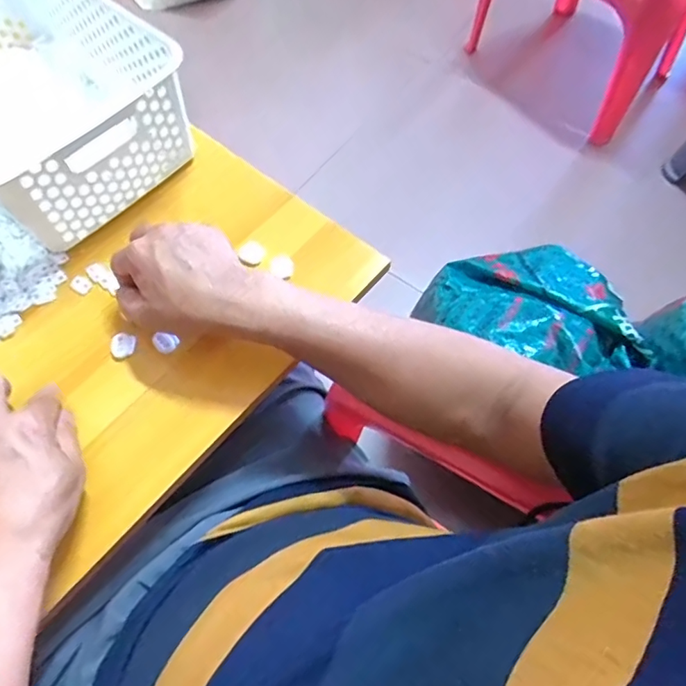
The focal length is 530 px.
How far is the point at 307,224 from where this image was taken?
1.704 ft

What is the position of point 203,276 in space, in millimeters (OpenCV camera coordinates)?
(-103, -49, 391)

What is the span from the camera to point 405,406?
0.39m

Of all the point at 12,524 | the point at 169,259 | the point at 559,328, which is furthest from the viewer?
the point at 559,328

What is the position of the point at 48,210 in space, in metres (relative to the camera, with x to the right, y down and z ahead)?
(-0.247, -0.111, 0.444)

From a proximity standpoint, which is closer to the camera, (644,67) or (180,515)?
(180,515)

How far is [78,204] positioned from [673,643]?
0.50m

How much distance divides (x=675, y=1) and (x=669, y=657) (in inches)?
45.40

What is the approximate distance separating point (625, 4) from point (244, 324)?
41.01 inches

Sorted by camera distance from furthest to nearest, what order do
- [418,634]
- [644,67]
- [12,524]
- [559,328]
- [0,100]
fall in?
[644,67]
[559,328]
[0,100]
[12,524]
[418,634]

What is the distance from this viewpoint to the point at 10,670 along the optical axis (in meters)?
0.29

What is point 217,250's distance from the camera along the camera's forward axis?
41.4cm

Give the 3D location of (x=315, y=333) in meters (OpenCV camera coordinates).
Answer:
(-0.020, -0.007, 0.379)

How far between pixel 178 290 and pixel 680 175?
44.15 inches

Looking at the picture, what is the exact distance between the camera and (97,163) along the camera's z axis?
17.63 inches

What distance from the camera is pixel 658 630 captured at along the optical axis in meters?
0.19

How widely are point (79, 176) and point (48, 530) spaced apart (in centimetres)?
28.3

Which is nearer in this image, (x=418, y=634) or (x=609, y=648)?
(x=609, y=648)

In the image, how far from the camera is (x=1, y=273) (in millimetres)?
480

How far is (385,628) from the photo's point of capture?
25.5cm

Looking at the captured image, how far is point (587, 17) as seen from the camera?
4.334 feet

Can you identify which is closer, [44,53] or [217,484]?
[217,484]

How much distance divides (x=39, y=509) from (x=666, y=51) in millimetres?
1389
